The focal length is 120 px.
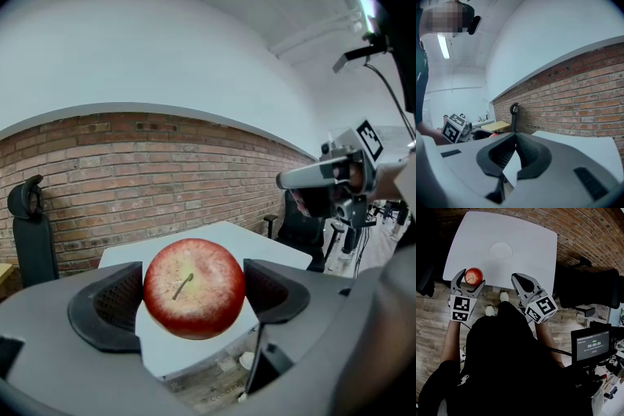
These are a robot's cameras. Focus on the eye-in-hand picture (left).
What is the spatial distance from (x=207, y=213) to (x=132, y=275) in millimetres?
754

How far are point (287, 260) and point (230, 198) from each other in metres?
0.568

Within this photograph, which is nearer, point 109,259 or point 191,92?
point 109,259

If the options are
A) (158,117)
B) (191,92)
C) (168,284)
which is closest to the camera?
(168,284)

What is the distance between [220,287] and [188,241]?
1.39 inches

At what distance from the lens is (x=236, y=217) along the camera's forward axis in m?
0.970

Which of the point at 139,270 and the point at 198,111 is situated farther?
the point at 198,111

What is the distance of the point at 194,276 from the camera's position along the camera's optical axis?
6.6 cm

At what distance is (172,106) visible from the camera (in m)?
0.446

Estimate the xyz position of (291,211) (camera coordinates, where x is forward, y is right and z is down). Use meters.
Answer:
(1.206, 0.887, 0.032)

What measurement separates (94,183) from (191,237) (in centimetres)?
56.3

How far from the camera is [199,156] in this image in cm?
70.6

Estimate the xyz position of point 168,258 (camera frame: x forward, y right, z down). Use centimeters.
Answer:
(7.3, -2.5, 3.3)

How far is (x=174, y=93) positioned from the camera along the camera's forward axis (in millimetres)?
428

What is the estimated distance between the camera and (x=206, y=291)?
6.1 centimetres

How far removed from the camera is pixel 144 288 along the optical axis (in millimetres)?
66

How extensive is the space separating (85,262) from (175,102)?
914 millimetres

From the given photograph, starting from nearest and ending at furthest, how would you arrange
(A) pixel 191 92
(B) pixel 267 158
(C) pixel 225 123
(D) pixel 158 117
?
1. (A) pixel 191 92
2. (D) pixel 158 117
3. (C) pixel 225 123
4. (B) pixel 267 158

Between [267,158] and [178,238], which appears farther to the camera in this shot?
[267,158]

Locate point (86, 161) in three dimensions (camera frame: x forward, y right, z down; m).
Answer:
(0.389, -0.549, -0.217)

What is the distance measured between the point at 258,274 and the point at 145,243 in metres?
0.647

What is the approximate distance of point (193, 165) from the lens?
0.699m

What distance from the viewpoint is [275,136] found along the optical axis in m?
0.932
